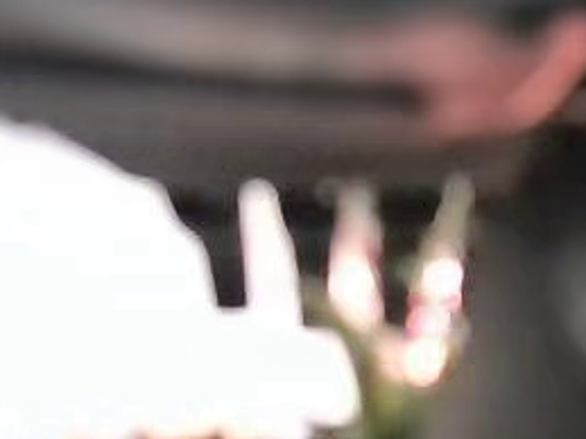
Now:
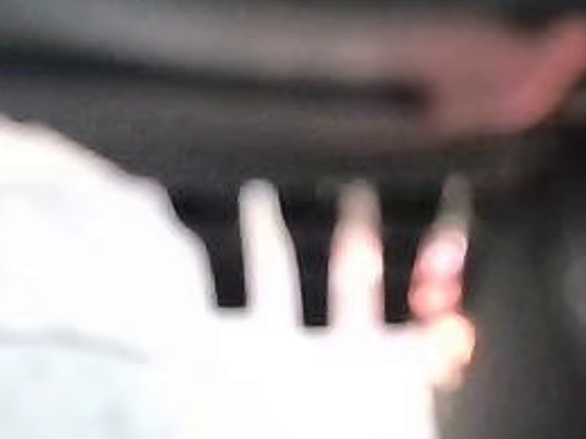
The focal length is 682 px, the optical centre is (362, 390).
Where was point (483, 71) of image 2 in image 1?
on the gripper
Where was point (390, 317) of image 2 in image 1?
on the gripper
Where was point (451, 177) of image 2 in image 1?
on the gripper
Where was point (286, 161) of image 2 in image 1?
on the gripper
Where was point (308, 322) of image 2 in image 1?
on the gripper
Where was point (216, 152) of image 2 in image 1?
on the gripper
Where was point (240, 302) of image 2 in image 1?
on the gripper
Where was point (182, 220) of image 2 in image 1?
on the gripper
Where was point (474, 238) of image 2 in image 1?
on the gripper
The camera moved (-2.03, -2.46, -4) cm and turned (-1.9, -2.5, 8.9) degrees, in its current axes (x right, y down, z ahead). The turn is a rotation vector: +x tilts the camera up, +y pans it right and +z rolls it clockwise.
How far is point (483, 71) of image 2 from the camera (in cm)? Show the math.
In image 1: it moves with the camera, so can't triangulate
Depth by eye ~ 5.1 cm
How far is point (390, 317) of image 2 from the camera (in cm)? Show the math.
In image 1: it moves with the camera, so can't triangulate
Depth by eye ~ 15.0 cm
